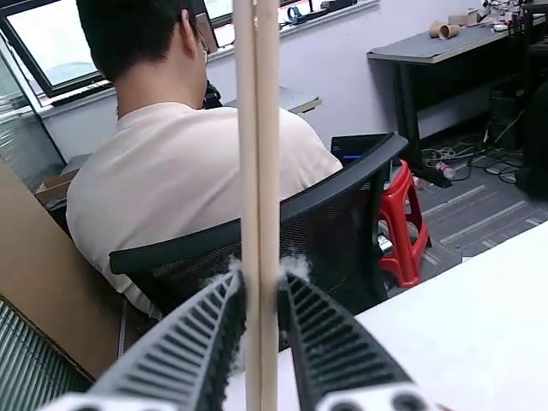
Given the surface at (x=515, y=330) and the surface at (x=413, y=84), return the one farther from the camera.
The surface at (x=413, y=84)
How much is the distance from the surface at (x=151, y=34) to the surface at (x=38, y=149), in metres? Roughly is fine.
Roughly 1.4 m
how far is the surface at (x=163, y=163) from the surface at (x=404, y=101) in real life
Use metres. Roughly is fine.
Roughly 2.1 m
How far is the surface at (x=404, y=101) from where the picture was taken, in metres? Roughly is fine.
Roughly 2.3 m
